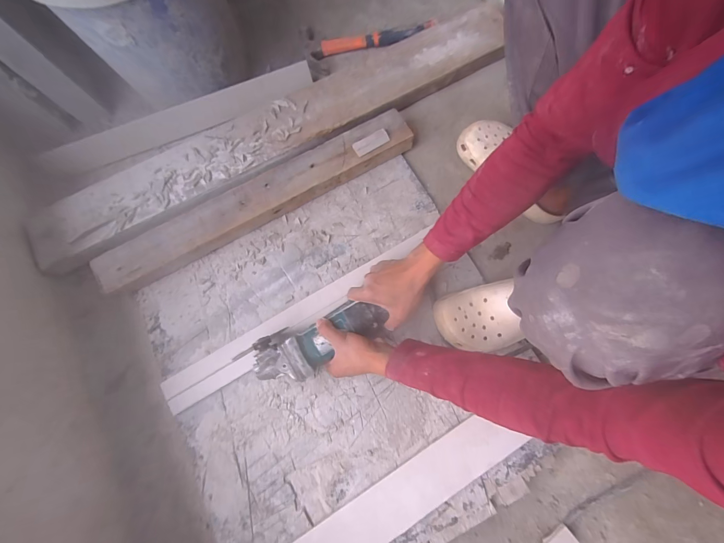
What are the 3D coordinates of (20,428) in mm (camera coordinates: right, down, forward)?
(-462, 213, 416)

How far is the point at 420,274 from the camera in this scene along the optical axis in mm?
453

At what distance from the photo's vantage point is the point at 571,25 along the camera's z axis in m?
0.324

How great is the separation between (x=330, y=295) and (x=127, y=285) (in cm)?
36.3

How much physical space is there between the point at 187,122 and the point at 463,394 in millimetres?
750

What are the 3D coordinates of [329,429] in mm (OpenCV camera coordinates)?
(-54, 268, 522)

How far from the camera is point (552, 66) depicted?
367 millimetres

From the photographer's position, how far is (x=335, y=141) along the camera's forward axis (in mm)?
619

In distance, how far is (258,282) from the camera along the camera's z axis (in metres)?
0.595

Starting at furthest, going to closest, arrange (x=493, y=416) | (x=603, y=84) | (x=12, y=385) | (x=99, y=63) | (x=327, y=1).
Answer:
(x=327, y=1)
(x=99, y=63)
(x=12, y=385)
(x=493, y=416)
(x=603, y=84)

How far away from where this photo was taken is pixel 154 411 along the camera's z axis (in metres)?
0.550

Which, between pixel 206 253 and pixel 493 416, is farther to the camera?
pixel 206 253

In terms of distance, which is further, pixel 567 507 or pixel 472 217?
pixel 567 507

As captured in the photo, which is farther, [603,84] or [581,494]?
[581,494]

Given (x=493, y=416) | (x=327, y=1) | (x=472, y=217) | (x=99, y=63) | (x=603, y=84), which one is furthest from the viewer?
(x=327, y=1)

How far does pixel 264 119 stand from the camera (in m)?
0.623

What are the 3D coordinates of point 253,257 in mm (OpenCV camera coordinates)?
(-214, -27, 607)

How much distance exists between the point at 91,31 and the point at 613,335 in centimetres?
75.2

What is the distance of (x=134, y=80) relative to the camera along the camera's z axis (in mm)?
572

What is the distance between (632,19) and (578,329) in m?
0.229

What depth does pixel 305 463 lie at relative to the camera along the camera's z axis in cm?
51.1

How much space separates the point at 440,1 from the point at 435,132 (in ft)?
1.243

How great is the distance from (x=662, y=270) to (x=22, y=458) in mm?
676
